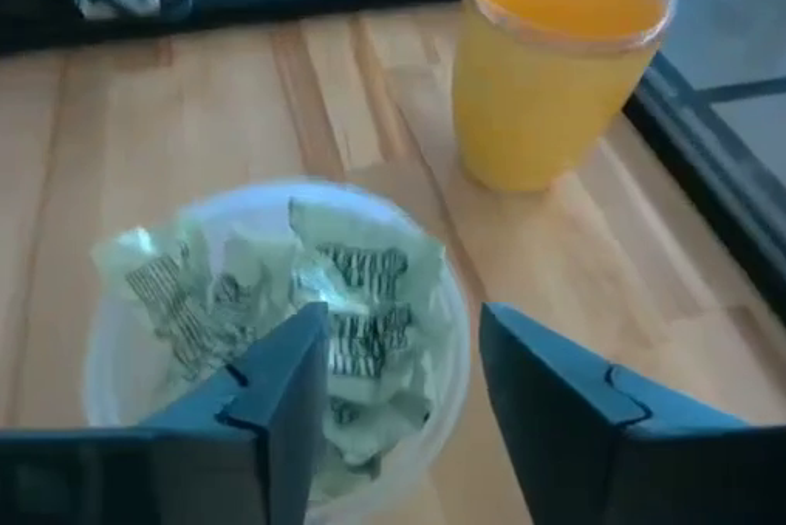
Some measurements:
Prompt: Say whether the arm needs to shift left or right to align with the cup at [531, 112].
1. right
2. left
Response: 1. right

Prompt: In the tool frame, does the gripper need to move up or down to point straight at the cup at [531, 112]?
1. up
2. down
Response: 1. up

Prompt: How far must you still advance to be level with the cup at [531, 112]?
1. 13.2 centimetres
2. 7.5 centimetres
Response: 1. 13.2 centimetres

